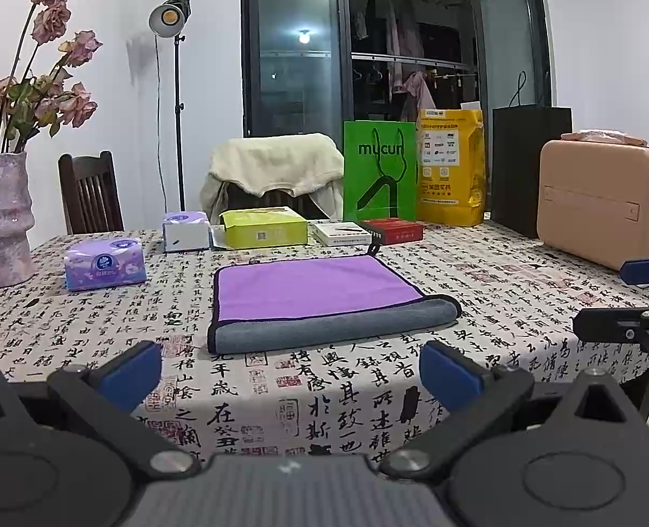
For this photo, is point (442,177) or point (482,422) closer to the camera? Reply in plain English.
I'd say point (482,422).
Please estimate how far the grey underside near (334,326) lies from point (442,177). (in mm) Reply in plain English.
My estimate is 704 millimetres.
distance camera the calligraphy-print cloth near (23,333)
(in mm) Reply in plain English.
Maybe 415 millimetres.
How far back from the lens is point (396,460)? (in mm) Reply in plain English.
Roughly 62 millimetres from the viewpoint.
